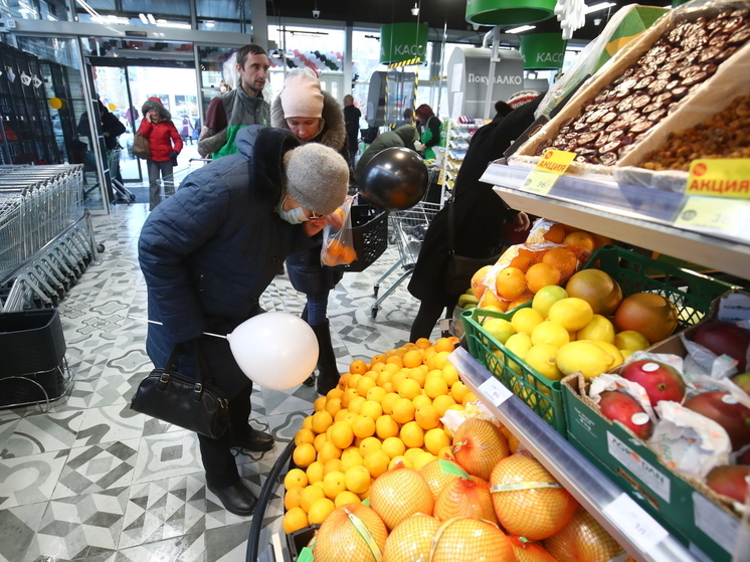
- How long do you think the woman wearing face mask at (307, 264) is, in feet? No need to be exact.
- 5 feet.
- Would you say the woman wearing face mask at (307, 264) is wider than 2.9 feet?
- No.
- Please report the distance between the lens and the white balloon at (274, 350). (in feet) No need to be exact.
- 5 feet.
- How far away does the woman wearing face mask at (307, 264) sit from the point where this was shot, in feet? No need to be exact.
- 8 feet.
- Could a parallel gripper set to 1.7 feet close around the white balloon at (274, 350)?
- Yes.
